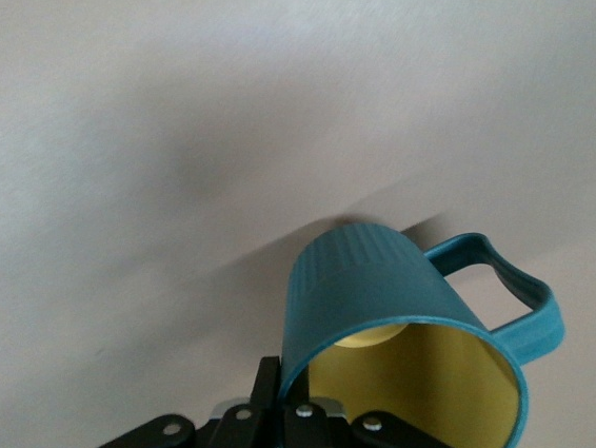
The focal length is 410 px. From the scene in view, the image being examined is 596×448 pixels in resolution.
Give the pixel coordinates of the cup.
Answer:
[398, 327]

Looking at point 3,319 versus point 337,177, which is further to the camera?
point 3,319

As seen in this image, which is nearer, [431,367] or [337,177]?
[431,367]

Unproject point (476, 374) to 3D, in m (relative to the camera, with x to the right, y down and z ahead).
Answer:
(0.069, 0.058, 0.153)

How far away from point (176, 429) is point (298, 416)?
33mm

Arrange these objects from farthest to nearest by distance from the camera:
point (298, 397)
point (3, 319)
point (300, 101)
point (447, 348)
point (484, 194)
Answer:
point (3, 319)
point (484, 194)
point (300, 101)
point (447, 348)
point (298, 397)

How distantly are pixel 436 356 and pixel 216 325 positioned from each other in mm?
141

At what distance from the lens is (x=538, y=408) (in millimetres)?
304

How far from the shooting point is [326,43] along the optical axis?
20.0 centimetres

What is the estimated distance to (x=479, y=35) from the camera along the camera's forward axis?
7.86 inches

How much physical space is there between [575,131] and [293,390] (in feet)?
0.681

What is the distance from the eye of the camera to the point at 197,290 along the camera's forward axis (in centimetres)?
25.2

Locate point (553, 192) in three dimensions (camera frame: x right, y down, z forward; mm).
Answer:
(151, -19, 234)

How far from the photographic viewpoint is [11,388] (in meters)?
0.278

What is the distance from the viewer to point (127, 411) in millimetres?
290

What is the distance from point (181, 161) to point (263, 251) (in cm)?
6.9

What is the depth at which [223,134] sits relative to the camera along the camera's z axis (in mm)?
216

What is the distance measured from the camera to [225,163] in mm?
222
